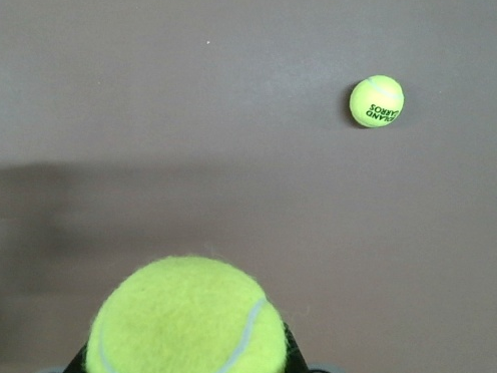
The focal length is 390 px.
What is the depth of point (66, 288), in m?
0.629
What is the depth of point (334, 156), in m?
0.572
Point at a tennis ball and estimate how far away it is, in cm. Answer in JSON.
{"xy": [186, 356], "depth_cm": 10.5}
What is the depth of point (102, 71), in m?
0.561
